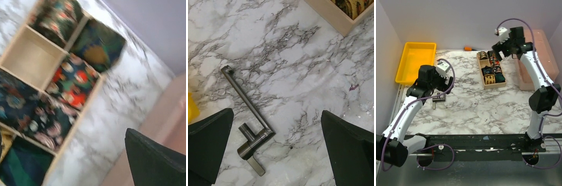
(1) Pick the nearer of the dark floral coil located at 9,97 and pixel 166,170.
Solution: Pixel 166,170.
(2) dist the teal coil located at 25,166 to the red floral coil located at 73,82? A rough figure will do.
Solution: 14 centimeters.
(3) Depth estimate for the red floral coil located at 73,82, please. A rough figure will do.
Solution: 31 centimeters.
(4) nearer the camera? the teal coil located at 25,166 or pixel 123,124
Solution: The teal coil located at 25,166.
